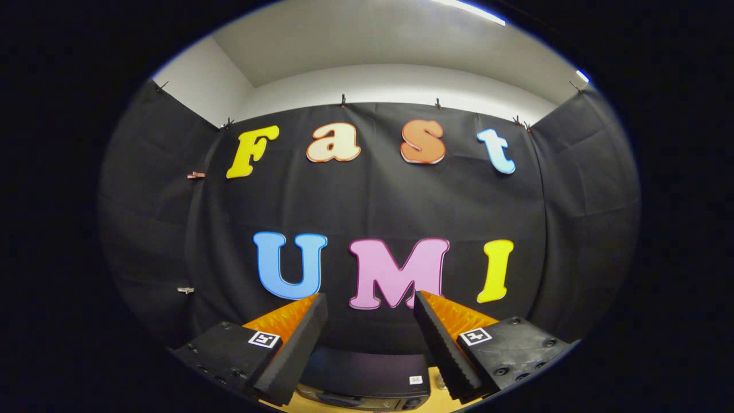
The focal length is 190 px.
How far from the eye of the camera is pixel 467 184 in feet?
2.036

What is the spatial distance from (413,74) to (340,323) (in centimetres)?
178.7

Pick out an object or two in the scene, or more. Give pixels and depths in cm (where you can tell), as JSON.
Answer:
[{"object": "toaster oven", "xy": [367, 373]}, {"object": "light wooden table", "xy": [437, 396]}, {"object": "booth", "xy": [378, 201], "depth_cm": 61.5}]

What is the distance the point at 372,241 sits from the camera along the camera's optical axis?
0.589m

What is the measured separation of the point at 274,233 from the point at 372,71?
145.6 centimetres

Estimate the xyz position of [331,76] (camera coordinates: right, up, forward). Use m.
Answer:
(-0.329, 1.223, 1.061)

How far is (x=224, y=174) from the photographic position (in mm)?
640

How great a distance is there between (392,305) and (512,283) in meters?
0.502

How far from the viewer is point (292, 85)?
1059 mm

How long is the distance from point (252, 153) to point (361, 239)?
25.01 inches

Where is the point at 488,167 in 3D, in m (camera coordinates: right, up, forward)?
(0.477, 0.198, 0.628)

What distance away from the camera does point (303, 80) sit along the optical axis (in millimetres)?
1068

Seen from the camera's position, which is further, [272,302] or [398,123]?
[398,123]

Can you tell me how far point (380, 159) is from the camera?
25.26 inches

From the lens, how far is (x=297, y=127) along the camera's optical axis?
680 millimetres

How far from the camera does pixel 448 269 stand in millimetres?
554
